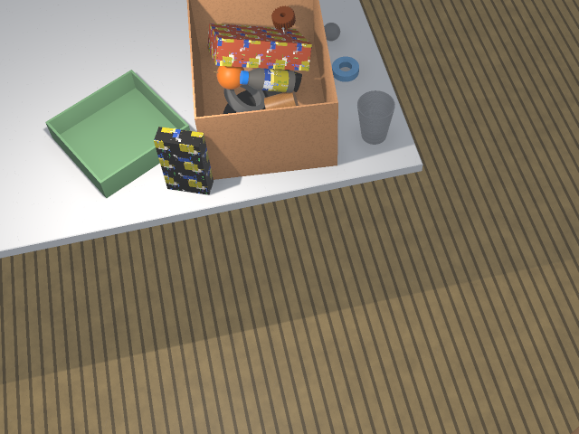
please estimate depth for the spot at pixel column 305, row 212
about 8.6 ft
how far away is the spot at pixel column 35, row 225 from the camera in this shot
about 6.1 ft
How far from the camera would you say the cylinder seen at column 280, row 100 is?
about 6.1 ft
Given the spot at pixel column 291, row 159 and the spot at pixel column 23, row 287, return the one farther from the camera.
the spot at pixel column 23, row 287
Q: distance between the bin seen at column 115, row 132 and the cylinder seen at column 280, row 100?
about 1.4 ft
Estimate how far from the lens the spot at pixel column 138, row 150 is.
about 6.4 ft
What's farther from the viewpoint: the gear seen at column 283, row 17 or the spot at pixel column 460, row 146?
the spot at pixel column 460, row 146
